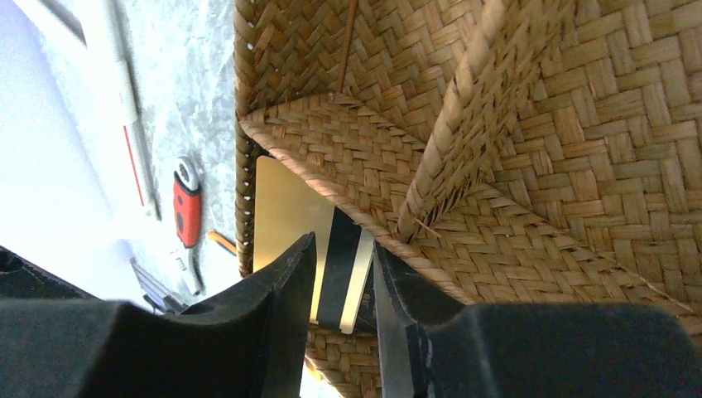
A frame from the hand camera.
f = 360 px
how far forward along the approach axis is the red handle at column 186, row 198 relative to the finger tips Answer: 5.8 in
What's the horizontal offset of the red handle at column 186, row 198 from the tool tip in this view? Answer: Left 6.5 in
